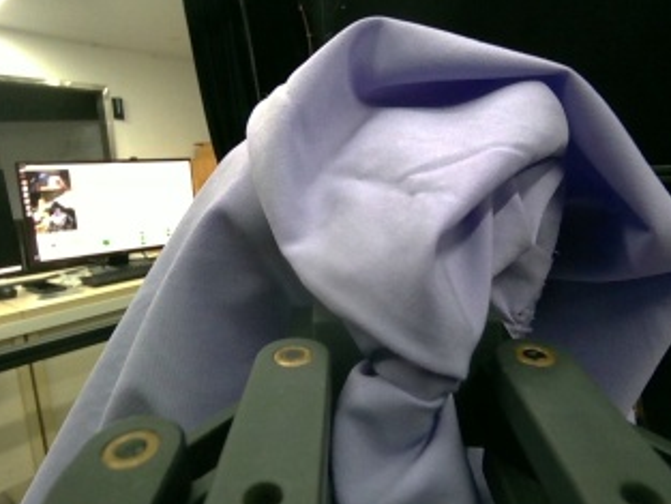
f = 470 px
the spot at pixel (86, 256) depth value: 1.72 metres
the spot at pixel (28, 430) vs the spot at pixel (449, 342) nearer: the spot at pixel (449, 342)
the spot at pixel (26, 406) depth from viewpoint: 1.31 metres
depth at the spot at pixel (37, 399): 1.32 metres
depth of the spot at pixel (129, 206): 1.84 metres
the spot at pixel (26, 406) ↔ the spot at pixel (449, 342) distance: 1.58 metres
spatial distance the spot at pixel (393, 331) to the spot at pixel (28, 430): 1.60 metres
camera range to the spot at pixel (393, 331): 0.08 metres
